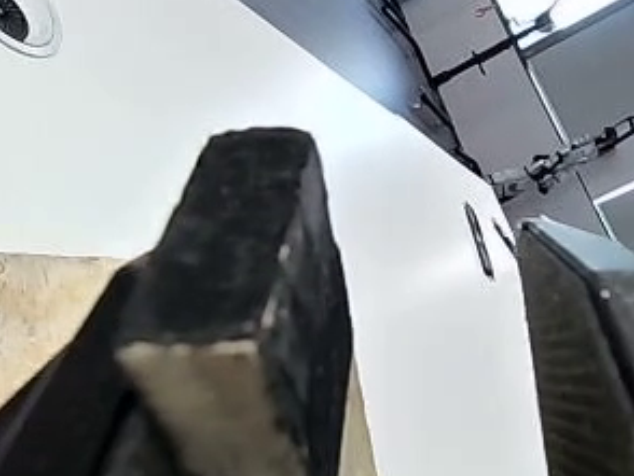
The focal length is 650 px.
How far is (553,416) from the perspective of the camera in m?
0.080

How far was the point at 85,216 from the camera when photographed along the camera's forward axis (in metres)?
0.313

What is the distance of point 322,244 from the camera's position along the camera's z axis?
7.3cm

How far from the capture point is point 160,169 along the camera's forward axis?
1.244 feet

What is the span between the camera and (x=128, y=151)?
14.15 inches

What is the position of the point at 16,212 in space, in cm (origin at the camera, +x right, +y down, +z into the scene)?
(-11.8, -1.1, 28.1)

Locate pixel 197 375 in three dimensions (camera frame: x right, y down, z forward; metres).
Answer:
(-0.010, 0.011, 0.057)

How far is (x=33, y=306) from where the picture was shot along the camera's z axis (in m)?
0.232

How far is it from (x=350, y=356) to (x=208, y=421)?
27 millimetres

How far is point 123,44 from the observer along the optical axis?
39.8 centimetres

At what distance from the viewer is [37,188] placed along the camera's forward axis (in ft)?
0.973

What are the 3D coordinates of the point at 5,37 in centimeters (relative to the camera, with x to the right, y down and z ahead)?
(-13.9, -9.2, 31.7)

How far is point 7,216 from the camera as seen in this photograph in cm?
27.6

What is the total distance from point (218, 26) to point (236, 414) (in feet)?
1.658
